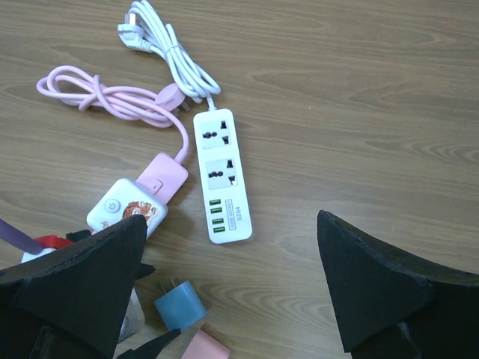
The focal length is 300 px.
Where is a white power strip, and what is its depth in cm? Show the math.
Position in the image: (228, 217)
Endpoints: (211, 110), (232, 241)
Size in pixels = sqrt((232 - 211)**2 + (241 - 110)**2) = 133 px
Actual size ~ 15.6 cm
Depth = focal length * actual size / size in pixels = 300 * 15.6 / 133 = 35.2 cm
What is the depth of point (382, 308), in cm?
8.0
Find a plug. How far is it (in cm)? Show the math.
Position in the image: (180, 308)
Endpoints: (160, 313), (195, 293)
Size in pixels = sqrt((195 - 160)**2 + (313 - 293)**2) = 40 px
Actual size ~ 4.3 cm
Depth = focal length * actual size / size in pixels = 300 * 4.3 / 40 = 32.2 cm
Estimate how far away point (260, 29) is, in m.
0.417
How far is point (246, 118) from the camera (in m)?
0.387
